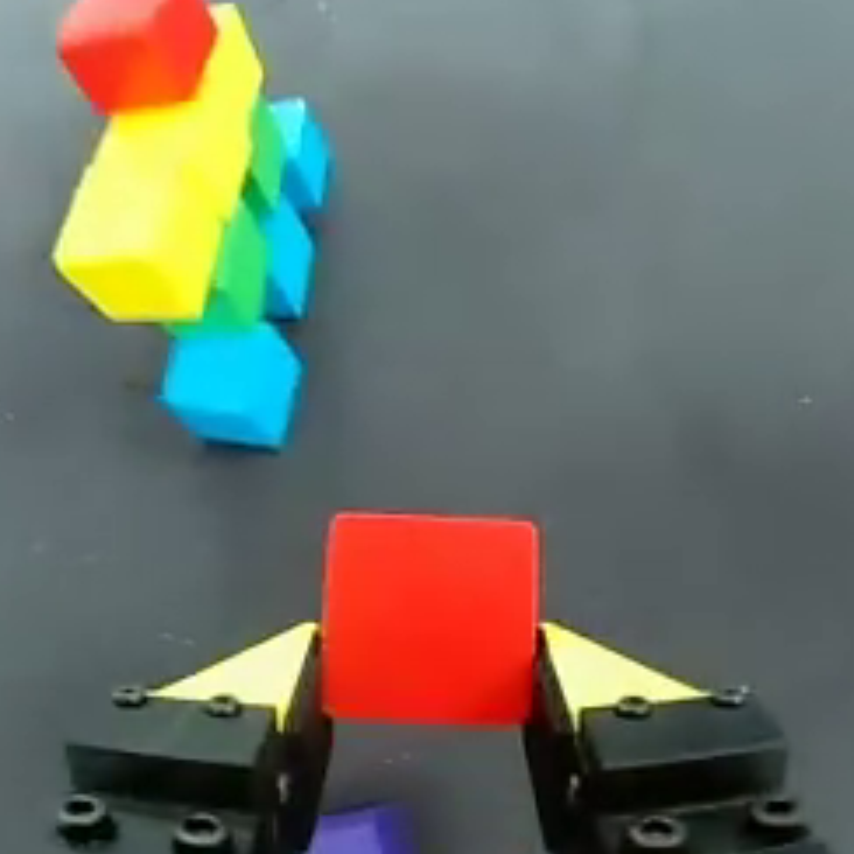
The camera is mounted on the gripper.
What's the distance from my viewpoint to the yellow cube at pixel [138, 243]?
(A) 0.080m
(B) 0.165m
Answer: (B) 0.165m
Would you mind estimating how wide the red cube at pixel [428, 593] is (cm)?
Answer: 3.2cm
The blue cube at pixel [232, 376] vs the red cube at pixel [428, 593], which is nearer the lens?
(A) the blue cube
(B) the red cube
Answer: (B) the red cube
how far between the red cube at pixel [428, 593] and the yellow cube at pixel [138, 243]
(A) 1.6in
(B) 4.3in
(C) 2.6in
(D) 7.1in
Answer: (B) 4.3in
